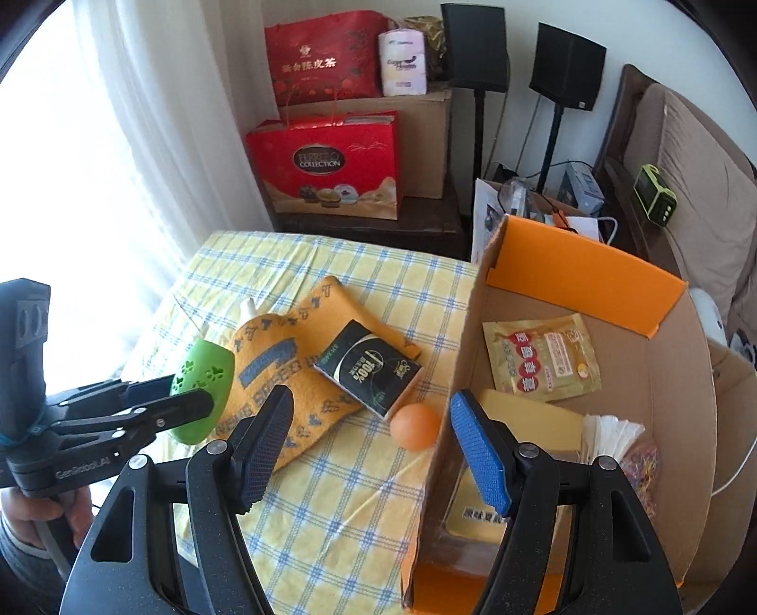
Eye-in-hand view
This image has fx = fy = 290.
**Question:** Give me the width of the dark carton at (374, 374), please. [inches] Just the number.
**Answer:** 2.7

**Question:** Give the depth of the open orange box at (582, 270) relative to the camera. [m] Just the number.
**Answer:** 0.222

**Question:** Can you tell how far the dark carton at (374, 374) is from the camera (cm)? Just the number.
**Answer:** 21.8

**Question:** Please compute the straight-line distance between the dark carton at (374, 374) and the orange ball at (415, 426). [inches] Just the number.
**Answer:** 2.0

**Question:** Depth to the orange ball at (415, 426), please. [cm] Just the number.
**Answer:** 19.6

